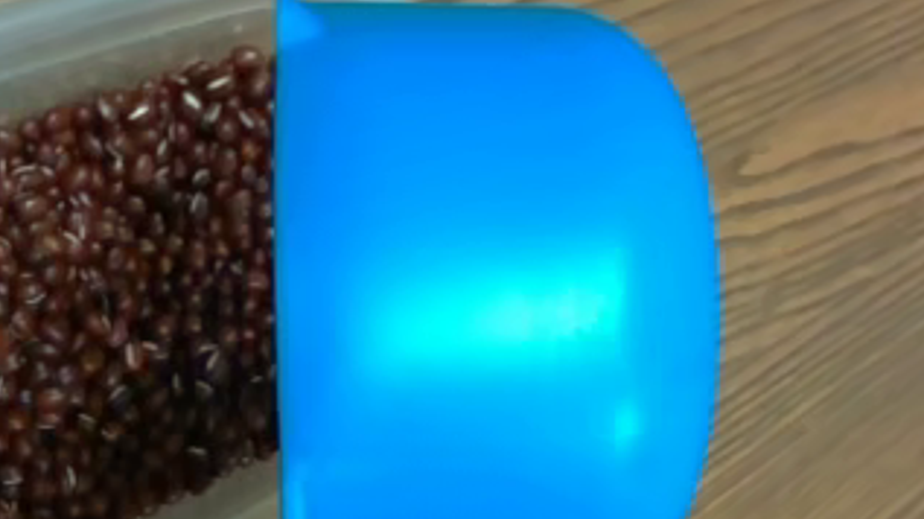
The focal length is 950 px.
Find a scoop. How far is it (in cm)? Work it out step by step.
Pixel: (494, 196)
Opposite edges: (281, 384), (715, 384)
Size in the image = 715 - 281 = 434 px
Actual size ≈ 4.3 cm
Distance = focal length · actual size / size in the image = 950 · 4.3 / 434 = 9.4 cm
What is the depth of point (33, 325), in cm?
20.3
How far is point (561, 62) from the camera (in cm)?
9.6
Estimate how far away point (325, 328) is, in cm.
8.5
